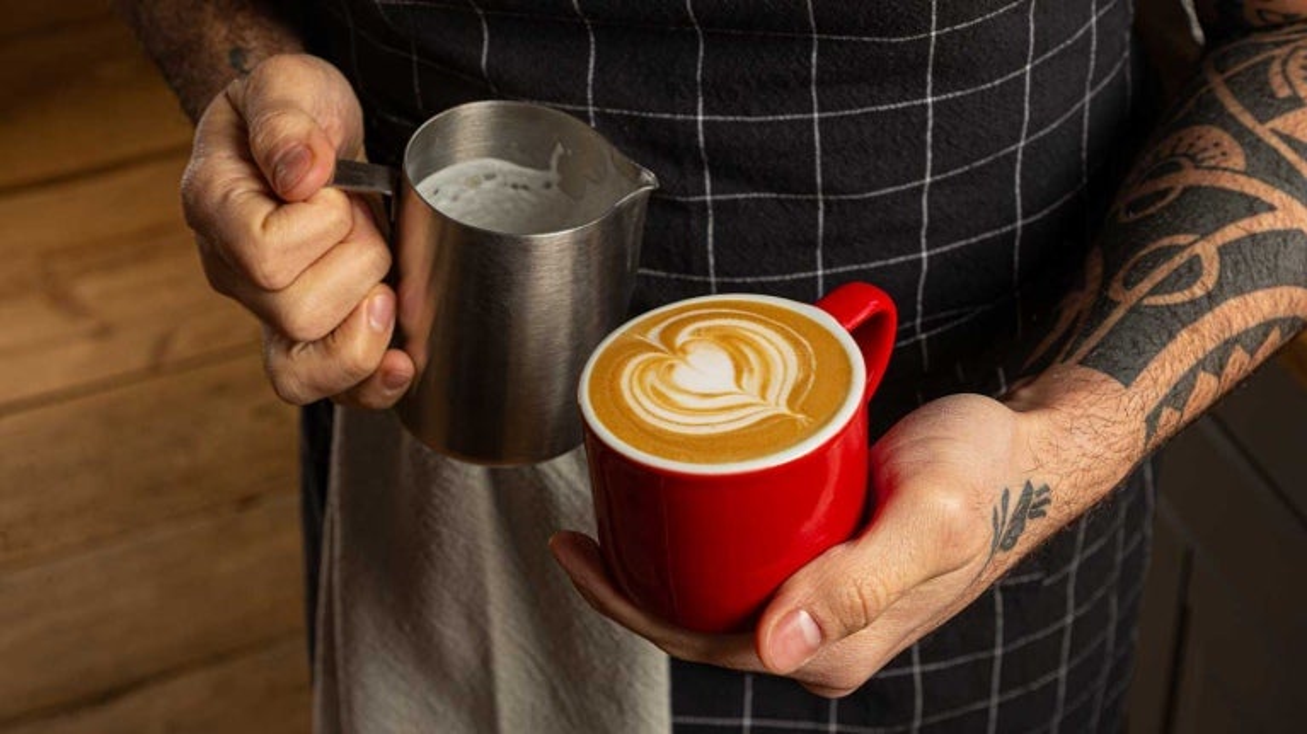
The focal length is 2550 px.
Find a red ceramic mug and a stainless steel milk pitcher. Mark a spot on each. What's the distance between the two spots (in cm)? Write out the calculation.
Red ceramic mug: at (740, 504), depth ~ 76.8 cm
Stainless steel milk pitcher: at (506, 281), depth ~ 82.9 cm
Difference across the image ~ 10.1 cm
Depth difference = 82.9 - 76.8 = 6.1 cm
Total distance = sqrt(difference across the image**2 + depth difference**2) = sqrt(10.1**2 + 6.1**2) = 11.8 cm
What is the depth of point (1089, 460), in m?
0.89
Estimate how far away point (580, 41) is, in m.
0.92
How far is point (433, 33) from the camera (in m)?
0.94
